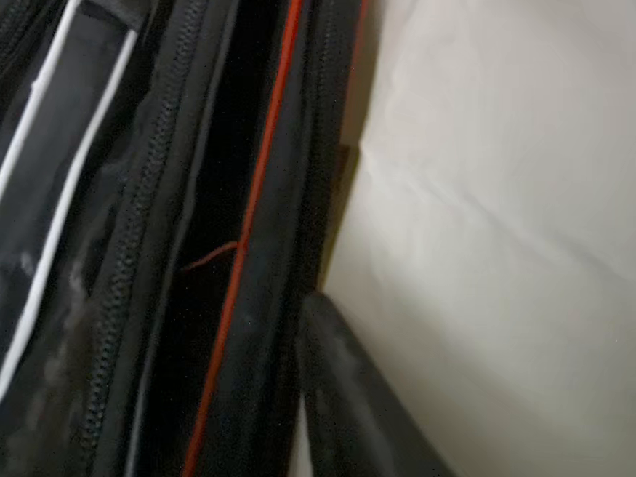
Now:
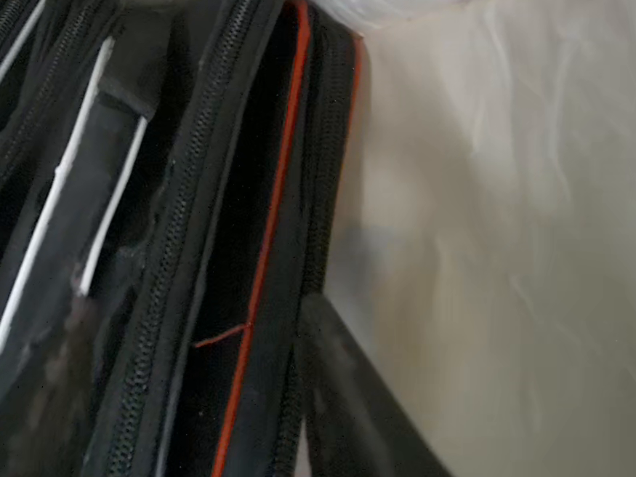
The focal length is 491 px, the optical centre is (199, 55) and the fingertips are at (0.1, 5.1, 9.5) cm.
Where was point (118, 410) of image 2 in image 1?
[94, 337]
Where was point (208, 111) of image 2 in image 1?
[197, 5]
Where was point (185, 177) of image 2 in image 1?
[171, 78]
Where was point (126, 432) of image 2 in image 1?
[102, 359]
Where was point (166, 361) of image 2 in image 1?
[148, 282]
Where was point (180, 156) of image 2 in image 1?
[166, 58]
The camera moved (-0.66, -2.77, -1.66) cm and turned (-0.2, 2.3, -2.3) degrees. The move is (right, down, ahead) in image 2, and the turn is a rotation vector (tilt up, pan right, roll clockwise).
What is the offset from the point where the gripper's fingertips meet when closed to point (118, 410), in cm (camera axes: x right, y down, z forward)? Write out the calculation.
In image 1: (94, 337)
Lens distortion: small, but non-square pixels can throw off triangulation
Depth ≈ 12.9 cm
Right of the camera ≈ -2.1 cm
Down from the camera ≈ 8.7 cm
Offset = (right, down, depth) − fingertips = (-2.1, 8.7, 12.9) − (0.1, 5.1, 9.5) = (-2.2, 3.6, 3.4) cm
Would the fingertips close on that exact spot? no
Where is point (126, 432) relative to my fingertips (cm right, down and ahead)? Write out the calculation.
In image 1: (102, 359)
Lens distortion: small, but non-square pixels can throw off triangulation
Depth ≈ 12.6 cm
Right of the camera ≈ -1.9 cm
Down from the camera ≈ 9.0 cm
Offset = (right, down, depth) − fingertips = (-1.9, 9.0, 12.6) − (0.1, 5.1, 9.5) = (-2.0, 3.9, 3.1) cm
Would the fingertips close on that exact spot? no
